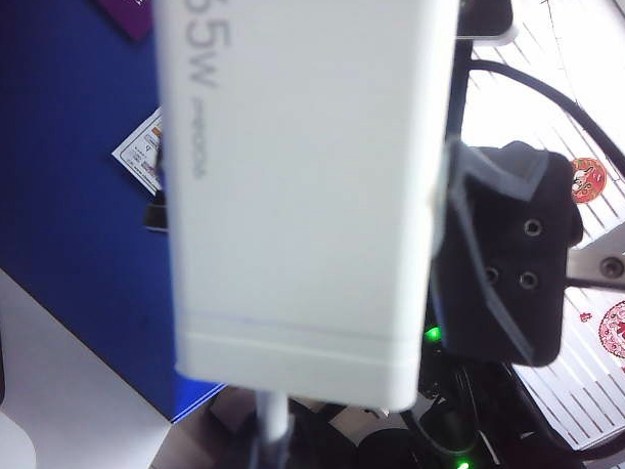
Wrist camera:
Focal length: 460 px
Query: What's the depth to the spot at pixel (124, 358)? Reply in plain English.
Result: The depth is 659 mm.
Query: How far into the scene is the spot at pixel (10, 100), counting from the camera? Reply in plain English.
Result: I'd estimate 548 mm.
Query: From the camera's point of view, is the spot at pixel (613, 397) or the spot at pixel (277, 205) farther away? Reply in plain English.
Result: the spot at pixel (613, 397)
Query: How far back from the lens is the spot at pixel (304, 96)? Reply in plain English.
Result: It's about 67 mm away.
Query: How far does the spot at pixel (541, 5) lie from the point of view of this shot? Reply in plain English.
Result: Roughly 1610 mm.
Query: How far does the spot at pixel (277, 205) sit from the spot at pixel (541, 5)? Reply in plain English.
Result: Somewhere around 1906 mm.
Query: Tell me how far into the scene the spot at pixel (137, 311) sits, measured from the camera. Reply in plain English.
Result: Approximately 629 mm.
